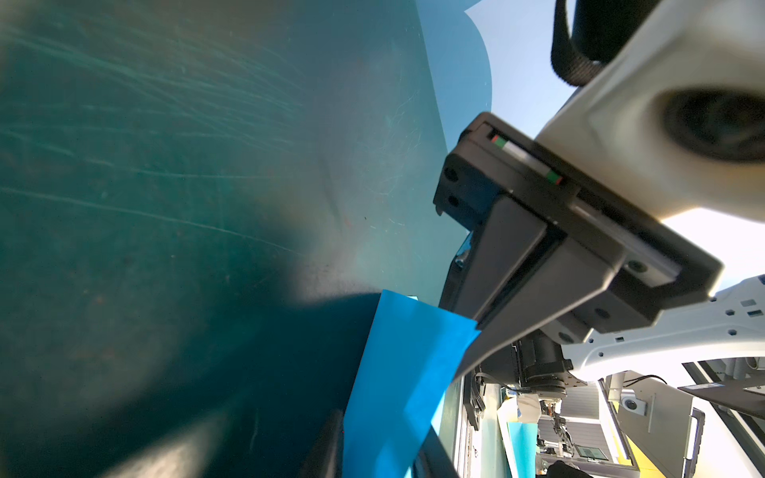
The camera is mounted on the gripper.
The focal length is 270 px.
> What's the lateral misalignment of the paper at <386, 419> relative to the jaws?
Right: 3 mm.
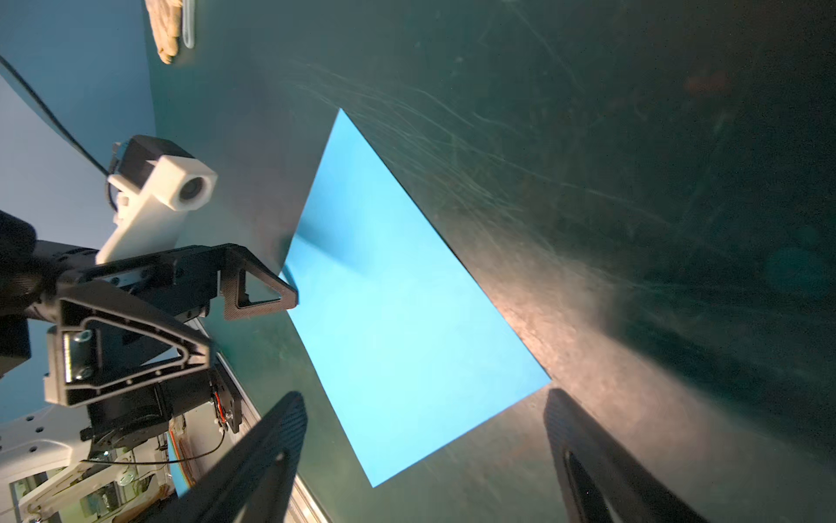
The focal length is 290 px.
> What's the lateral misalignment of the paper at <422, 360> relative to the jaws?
Right: 2 mm.
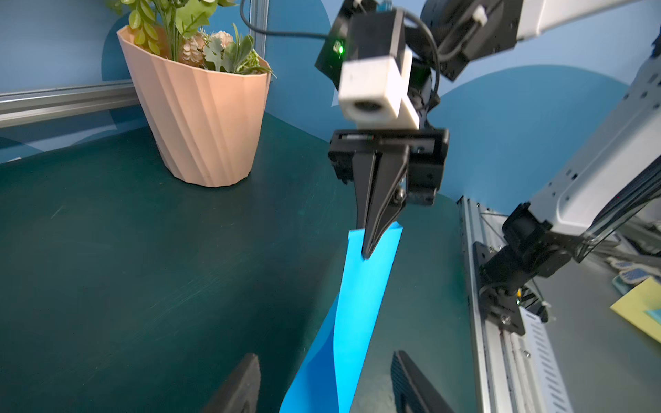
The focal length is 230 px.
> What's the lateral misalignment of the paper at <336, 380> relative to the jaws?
Right: 6 mm.
